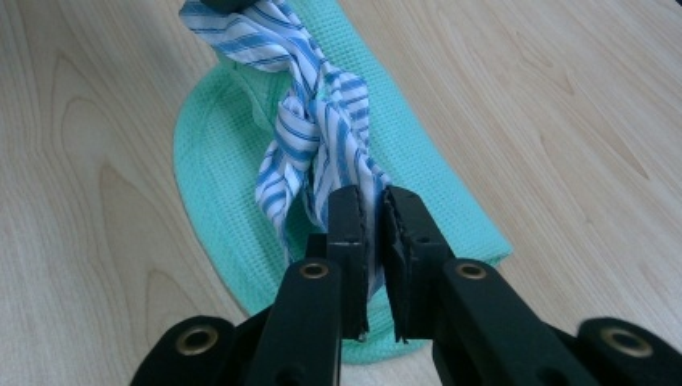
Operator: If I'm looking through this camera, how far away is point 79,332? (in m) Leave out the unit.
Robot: 0.135
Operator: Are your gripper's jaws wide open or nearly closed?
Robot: Nearly closed
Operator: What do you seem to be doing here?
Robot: I seem to be handling a piece of fabric with my gripper, perhaps tying or untying it.
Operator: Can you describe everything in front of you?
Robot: A blue and white striped cloth is held up in front of a teal, textured fabric item lying on a light wood-grain surface. Black gripper fingers with brass-coloured fittings reach in from the bottom of the view. Part of another dark object is visible at the top, by the end of the striped cloth.
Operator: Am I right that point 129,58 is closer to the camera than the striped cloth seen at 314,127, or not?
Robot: nope
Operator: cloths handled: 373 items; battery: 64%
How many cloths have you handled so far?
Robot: 373 items
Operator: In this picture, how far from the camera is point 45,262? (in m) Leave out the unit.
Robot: 0.143
